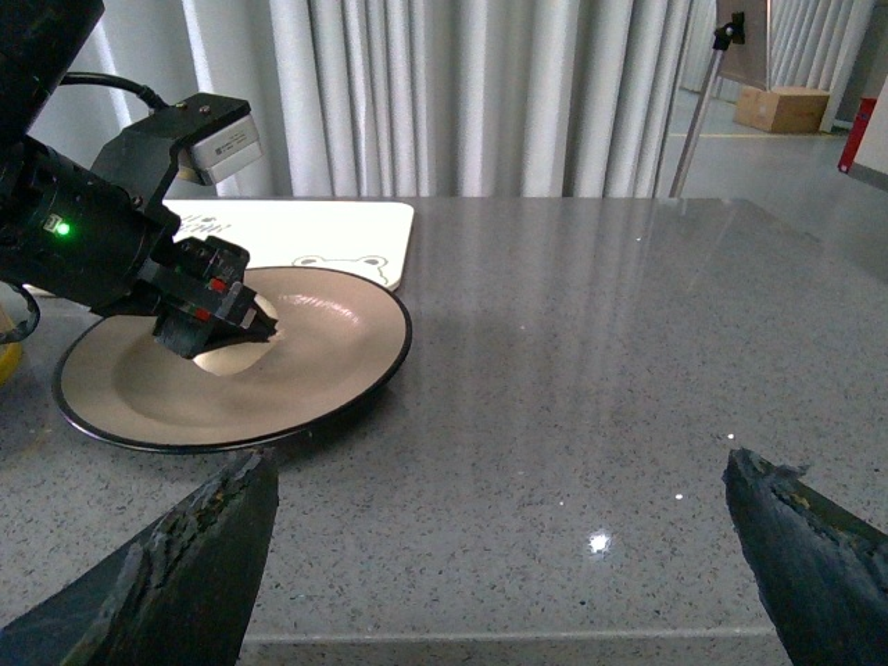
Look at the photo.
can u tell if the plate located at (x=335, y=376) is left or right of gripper left
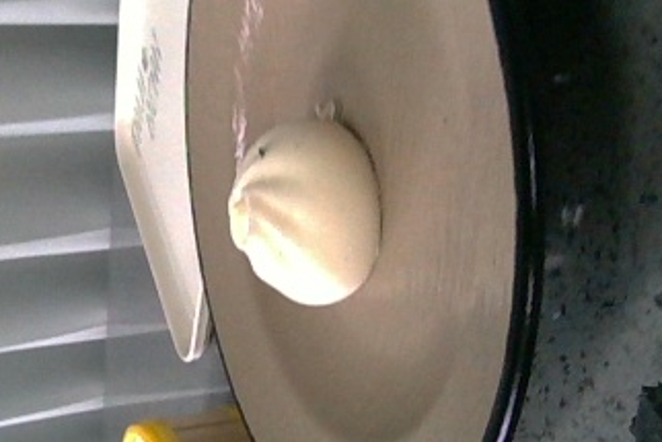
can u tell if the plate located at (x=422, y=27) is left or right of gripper right
